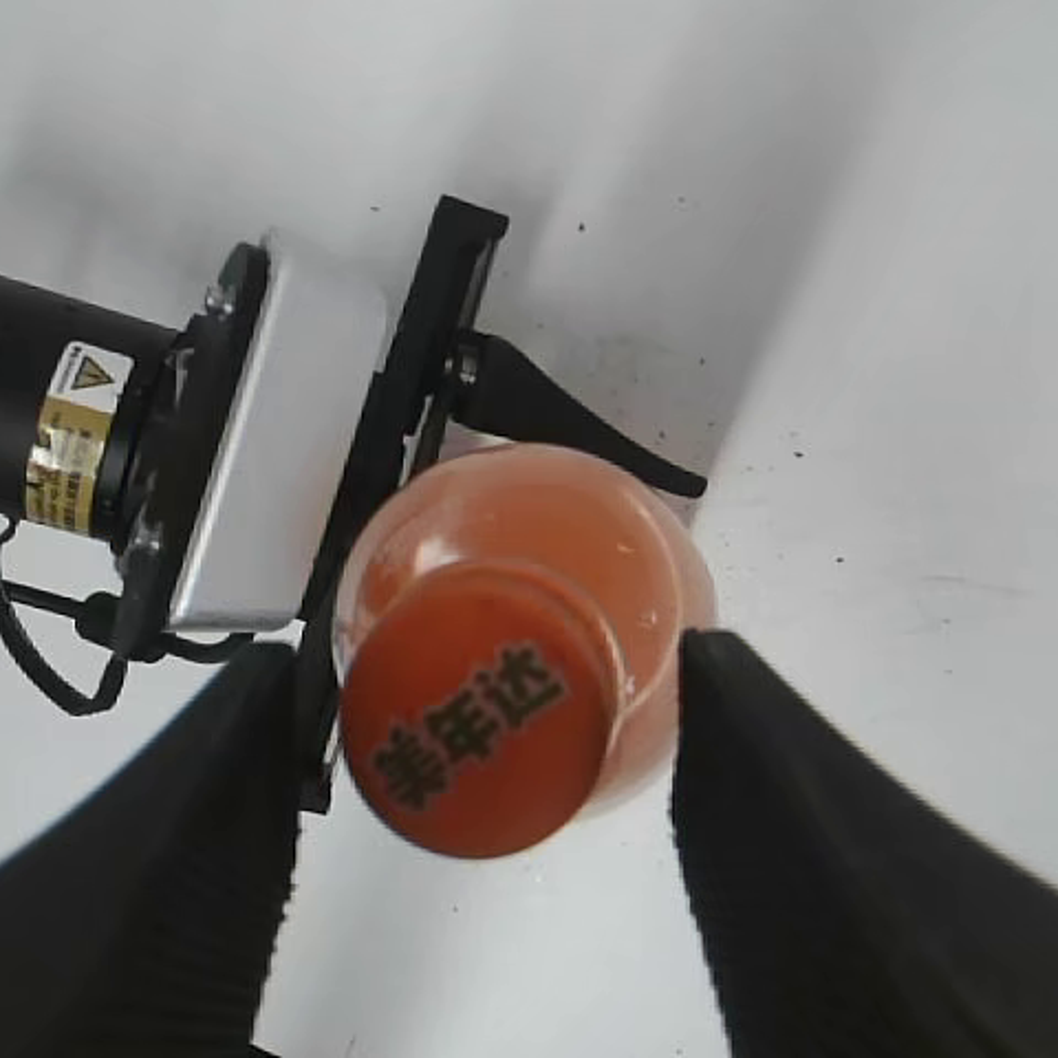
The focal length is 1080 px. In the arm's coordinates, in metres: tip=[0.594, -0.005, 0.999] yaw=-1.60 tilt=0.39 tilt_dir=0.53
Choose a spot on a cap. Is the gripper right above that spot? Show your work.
Cap: at (477, 710)
Spot straight below the gripper: (488, 716)
Error right in the image ≈ 0.002 m
Error up in the image ≈ 0.004 m
Image right, in the arm's axes = (cos(yaw), sin(yaw)) = (cos(-1.60), sin(-1.60)) = (-0.029, -1.000)
Image up, in the arm's axes = (-sin(yaw), cos(yaw)) = (1.000, -0.029)
Move = error right × image right + error up × image up = 0.002 × (-0.029, -1.000) + 0.004 × (1.000, -0.029) = (0.004, -0.002) m
Target = tip + move = (0.594, -0.005) + (0.004, -0.002) = (0.598, -0.007) m
Distance to move = √(0.004² + (-0.002)²) = 0.004 m
Lined up (within 0.02 m)? 0.004 < 0.02, so yes
